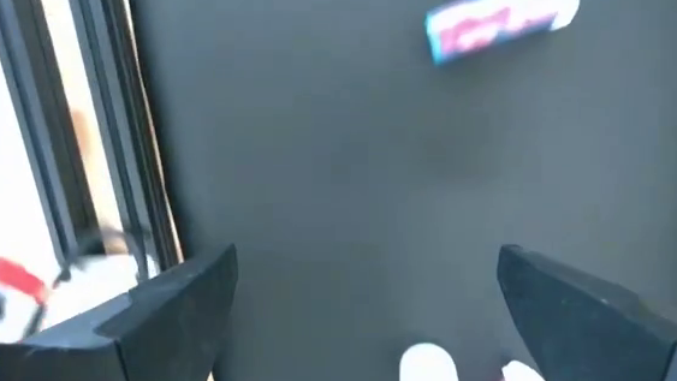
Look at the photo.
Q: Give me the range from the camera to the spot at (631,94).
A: 19 centimeters.
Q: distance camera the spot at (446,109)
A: 21 centimeters.
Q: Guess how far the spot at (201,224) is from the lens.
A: 25 centimeters.
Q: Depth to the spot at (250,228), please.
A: 24 centimeters.
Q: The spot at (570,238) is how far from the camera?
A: 22 centimeters.
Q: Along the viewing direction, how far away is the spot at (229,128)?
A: 23 centimeters.
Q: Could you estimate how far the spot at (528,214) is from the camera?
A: 22 centimeters.
